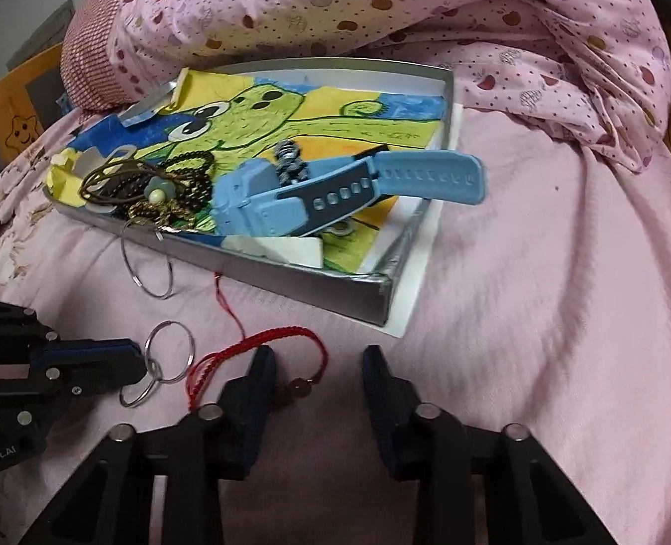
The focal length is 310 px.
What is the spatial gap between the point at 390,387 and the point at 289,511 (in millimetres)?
55

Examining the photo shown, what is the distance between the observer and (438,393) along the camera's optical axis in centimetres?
9.9

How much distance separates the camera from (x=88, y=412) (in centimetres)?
10.1

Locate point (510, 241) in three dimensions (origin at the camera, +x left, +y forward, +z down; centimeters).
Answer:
(-9.0, 13.8, -1.6)

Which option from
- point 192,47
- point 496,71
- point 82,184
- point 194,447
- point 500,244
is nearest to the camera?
point 194,447

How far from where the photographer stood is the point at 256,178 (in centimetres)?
12.1

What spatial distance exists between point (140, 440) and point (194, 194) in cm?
16.4

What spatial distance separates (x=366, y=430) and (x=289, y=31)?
13.25 inches

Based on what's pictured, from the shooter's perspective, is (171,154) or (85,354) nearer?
(85,354)

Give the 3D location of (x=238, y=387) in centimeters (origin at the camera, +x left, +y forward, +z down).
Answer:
(3.0, 8.8, 3.6)

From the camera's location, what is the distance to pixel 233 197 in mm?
113

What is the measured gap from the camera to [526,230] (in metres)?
0.142

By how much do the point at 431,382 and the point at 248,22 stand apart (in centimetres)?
34.3

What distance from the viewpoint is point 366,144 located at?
20.7 cm

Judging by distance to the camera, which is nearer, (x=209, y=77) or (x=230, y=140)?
(x=230, y=140)

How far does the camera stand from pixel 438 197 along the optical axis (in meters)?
0.111

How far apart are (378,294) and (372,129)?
0.167 meters

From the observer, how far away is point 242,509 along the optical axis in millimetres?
79

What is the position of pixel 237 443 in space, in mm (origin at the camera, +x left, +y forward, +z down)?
(24, 65, 43)

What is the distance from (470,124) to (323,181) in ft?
0.621

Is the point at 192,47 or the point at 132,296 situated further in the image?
the point at 192,47

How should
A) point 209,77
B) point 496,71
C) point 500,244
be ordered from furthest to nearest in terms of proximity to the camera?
point 209,77, point 496,71, point 500,244

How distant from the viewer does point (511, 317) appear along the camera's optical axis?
0.112 meters
